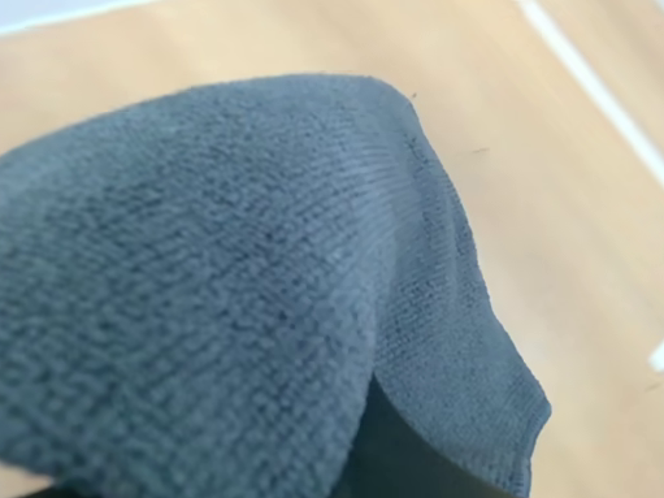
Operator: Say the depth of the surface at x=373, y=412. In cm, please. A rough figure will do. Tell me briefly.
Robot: Approximately 9 cm.
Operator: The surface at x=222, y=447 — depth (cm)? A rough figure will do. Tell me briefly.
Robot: 7 cm.
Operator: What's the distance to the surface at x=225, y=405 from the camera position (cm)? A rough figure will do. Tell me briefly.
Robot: 7 cm from the camera.
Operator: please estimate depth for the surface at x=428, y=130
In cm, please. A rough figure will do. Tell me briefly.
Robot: Depth: 28 cm.
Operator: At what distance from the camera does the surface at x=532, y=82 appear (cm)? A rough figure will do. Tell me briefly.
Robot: Looks like 32 cm.
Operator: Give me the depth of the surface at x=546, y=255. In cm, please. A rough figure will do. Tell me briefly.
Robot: Around 27 cm.
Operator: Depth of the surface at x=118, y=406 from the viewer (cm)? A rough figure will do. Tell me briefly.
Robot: About 6 cm from the camera.
